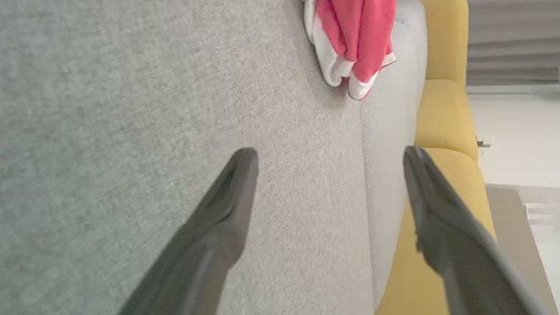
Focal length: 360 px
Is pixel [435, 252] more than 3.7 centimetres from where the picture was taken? yes
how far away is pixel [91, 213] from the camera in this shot approximately 12.0 centimetres
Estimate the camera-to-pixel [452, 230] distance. approximately 7.1 centimetres
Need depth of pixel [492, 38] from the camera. approximately 319.1 centimetres
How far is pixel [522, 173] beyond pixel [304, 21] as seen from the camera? approximately 166.0 centimetres
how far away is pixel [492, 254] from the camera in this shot approximately 6.3 centimetres
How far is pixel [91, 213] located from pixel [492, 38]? approximately 390.9 centimetres
